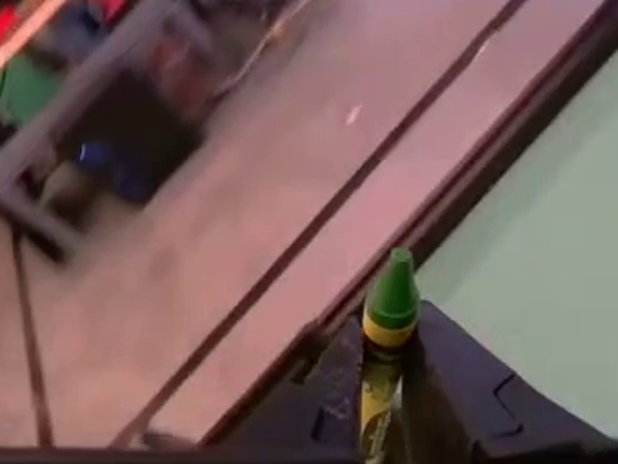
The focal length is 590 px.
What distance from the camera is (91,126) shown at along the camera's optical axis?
7.419 ft

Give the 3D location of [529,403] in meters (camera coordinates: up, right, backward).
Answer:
(-0.020, 0.026, -0.067)

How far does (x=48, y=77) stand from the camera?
7.191ft

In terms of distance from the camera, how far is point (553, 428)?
6.1cm

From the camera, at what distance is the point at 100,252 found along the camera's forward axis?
8.621 feet

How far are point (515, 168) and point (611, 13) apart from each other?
4.35 inches

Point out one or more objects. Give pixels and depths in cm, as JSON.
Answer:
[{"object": "green-tipped crayon", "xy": [384, 352], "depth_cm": 8.3}]

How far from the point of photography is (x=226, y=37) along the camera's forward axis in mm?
2608

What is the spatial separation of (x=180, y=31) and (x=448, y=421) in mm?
2489

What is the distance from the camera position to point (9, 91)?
7.062ft

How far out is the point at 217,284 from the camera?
1.936 m

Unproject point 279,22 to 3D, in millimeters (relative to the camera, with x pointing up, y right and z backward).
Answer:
(958, -137, -2701)

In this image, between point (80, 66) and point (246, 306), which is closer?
point (246, 306)

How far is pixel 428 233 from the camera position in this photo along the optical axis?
34.1 centimetres

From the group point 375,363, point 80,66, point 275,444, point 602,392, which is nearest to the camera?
point 275,444

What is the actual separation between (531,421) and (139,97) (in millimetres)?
2392

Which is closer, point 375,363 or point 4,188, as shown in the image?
point 375,363

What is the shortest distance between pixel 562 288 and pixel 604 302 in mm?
21
